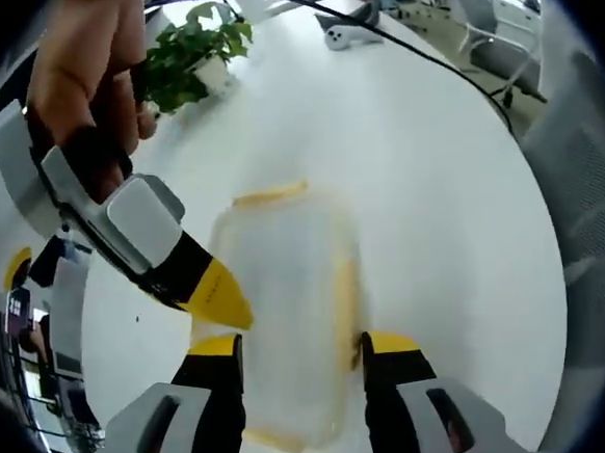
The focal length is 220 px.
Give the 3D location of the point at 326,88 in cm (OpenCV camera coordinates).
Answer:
(4.0, -22.8, 31.3)

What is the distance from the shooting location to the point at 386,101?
252 mm

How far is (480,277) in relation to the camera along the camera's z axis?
0.442 feet

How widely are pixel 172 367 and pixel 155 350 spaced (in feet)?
0.165

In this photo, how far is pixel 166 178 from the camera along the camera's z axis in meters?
0.418

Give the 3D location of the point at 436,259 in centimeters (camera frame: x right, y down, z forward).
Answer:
(11.1, 2.7, 15.9)

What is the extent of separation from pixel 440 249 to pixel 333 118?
215mm

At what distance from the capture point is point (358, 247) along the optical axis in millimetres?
191

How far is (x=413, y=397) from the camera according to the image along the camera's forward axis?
4.6cm

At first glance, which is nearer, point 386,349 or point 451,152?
point 386,349

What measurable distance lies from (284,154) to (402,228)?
178 mm

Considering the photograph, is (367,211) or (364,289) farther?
(367,211)

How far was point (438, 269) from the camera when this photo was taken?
0.155 metres

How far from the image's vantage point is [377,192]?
0.205 m

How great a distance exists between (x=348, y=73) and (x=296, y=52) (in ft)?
0.824

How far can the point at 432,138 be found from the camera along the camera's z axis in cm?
20.2

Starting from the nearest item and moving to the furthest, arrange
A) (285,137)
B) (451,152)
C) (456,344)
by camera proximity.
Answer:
1. (456,344)
2. (451,152)
3. (285,137)

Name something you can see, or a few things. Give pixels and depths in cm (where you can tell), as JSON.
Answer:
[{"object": "clear plastic food container", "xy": [288, 309]}, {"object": "yellow latch", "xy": [268, 195], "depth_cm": 26.0}, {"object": "potted green plant", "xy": [186, 50]}, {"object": "white table", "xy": [421, 180], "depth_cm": 19.1}]
